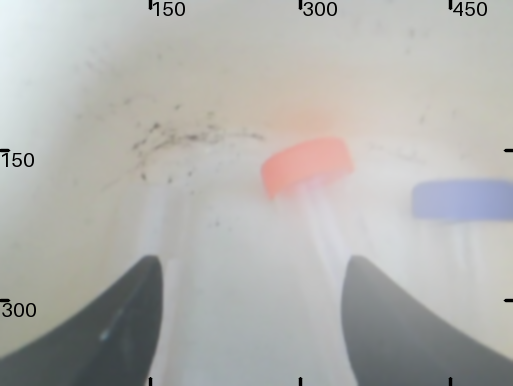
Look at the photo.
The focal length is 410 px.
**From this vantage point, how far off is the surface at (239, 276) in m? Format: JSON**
{"result_m": 0.170}

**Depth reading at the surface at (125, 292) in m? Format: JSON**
{"result_m": 0.094}

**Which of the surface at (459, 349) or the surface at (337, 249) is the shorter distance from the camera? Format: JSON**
{"result": "surface at (459, 349)"}

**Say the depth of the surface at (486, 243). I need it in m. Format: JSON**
{"result_m": 0.157}

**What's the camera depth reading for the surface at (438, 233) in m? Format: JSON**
{"result_m": 0.162}

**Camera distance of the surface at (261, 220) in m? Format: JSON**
{"result_m": 0.173}

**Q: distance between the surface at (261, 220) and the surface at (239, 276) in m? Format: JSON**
{"result_m": 0.024}

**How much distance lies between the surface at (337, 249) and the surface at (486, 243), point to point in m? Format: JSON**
{"result_m": 0.055}

